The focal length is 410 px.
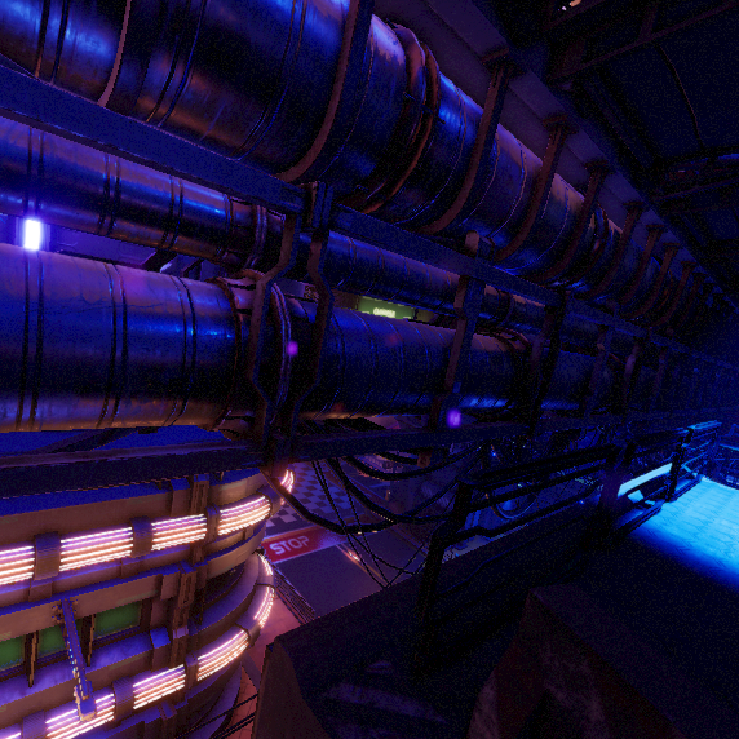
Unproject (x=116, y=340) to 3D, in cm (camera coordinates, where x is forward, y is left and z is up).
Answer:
(292, 180, 20)

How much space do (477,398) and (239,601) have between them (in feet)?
39.0

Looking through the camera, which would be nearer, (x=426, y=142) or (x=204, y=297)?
(x=204, y=297)

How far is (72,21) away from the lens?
101 inches

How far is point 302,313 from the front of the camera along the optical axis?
4.08m

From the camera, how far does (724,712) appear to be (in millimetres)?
1478

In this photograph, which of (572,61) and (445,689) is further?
(572,61)

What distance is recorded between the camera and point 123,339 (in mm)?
2946

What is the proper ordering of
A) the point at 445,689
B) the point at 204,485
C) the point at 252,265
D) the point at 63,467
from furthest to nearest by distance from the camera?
the point at 204,485 > the point at 252,265 > the point at 63,467 > the point at 445,689

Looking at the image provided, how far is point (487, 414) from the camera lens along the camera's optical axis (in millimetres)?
7339

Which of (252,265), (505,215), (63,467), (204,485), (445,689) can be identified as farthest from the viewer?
(204,485)

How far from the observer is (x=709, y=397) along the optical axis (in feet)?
62.6

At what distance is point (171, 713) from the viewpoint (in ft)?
38.8

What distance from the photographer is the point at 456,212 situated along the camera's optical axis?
4944mm

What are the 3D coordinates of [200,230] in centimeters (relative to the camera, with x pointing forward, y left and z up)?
(383, 157, 128)

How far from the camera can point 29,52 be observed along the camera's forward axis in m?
2.69

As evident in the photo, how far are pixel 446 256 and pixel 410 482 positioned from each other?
30.6 metres

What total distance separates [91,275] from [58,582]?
33.5 feet

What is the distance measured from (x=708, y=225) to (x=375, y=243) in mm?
9829

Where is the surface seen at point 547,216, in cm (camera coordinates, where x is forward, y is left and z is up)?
(628, -264, 228)

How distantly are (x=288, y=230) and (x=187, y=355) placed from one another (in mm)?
1305

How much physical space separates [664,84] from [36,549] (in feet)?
43.7

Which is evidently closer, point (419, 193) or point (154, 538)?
point (419, 193)
